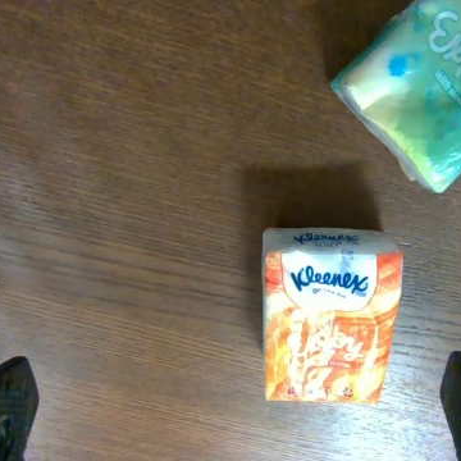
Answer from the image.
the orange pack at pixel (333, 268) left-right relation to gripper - right
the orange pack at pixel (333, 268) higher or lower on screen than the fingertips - higher
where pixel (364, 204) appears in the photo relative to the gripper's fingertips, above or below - above
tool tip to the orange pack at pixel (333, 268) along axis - 0.062 m
